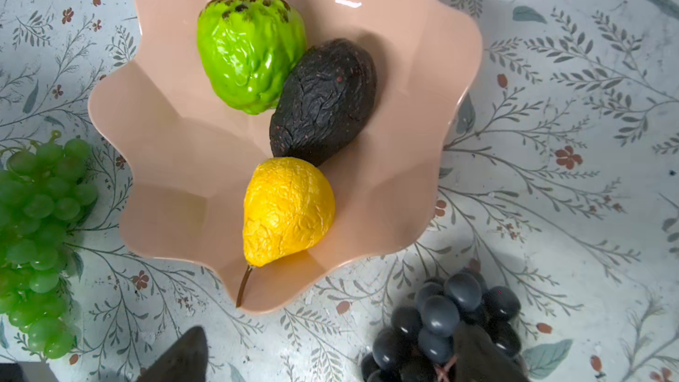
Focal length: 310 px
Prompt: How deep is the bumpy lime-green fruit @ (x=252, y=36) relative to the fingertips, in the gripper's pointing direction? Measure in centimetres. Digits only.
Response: 13.7

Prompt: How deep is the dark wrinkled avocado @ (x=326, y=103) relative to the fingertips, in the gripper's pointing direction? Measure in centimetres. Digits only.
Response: 12.4

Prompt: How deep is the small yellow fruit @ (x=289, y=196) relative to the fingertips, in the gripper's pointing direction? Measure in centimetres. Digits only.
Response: 8.6

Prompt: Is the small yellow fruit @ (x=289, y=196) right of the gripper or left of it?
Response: left

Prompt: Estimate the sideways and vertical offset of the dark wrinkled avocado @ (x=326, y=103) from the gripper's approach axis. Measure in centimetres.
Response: left: 0.7, up: 3.6

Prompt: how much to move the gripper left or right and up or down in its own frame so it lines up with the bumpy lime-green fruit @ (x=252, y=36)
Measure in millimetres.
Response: left: 51, up: 71

